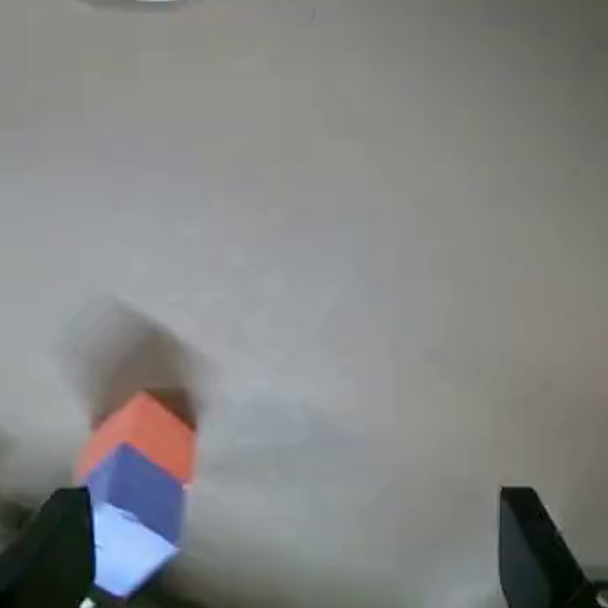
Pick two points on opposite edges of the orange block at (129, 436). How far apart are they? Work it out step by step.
Physical size ≈ 7.7 cm
Edge pixels: (91, 436), (194, 438)
Size in pixels = √((194 - 91)² + (438 - 436)²) = 103 px
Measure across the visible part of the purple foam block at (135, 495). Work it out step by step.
Physical size ≈ 9.0 cm
Edge pixels: (130, 445), (144, 582)
Size in pixels = √((144 - 130)² + (582 - 445)²) = 138 px
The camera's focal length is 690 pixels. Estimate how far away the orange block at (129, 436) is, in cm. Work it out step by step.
Distance from the camera = focal length × physical size / size in pixels = 690 × 7.7 / 103 = 51.6 cm
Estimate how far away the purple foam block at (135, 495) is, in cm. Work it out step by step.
Distance from the camera = focal length × physical size / size in pixels = 690 × 9.0 / 138 = 45.0 cm
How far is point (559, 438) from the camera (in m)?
0.592
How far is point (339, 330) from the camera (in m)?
0.526
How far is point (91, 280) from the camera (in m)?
0.487
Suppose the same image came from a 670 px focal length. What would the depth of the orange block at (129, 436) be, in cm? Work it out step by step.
Distance from the camera = focal length × physical size / size in pixels = 670 × 7.7 / 103 = 50.1 cm
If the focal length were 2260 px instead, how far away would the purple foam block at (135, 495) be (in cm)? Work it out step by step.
Distance from the camera = focal length × physical size / size in pixels = 2260 × 9.0 / 138 = 147.4 cm
